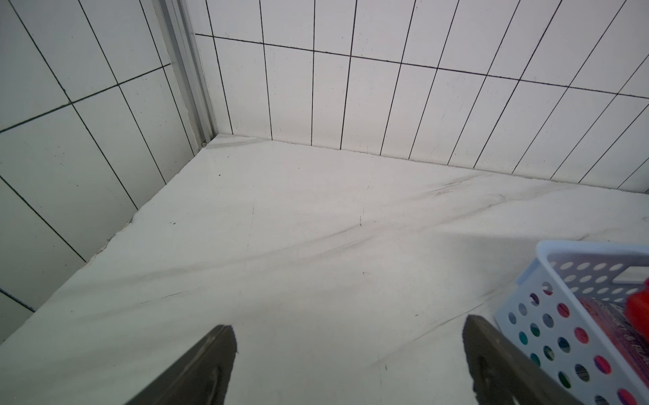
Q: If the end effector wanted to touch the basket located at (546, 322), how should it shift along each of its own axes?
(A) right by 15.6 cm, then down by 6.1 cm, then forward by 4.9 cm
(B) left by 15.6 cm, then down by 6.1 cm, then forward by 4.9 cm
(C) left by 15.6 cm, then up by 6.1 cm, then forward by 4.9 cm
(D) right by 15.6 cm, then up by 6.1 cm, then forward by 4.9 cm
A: (A) right by 15.6 cm, then down by 6.1 cm, then forward by 4.9 cm
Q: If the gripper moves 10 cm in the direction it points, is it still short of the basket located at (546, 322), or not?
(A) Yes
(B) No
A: (B) No
